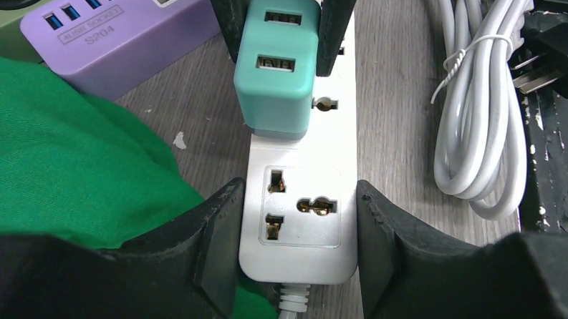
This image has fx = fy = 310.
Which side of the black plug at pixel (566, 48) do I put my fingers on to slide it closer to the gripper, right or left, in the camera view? right
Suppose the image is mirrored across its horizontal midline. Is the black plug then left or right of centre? right
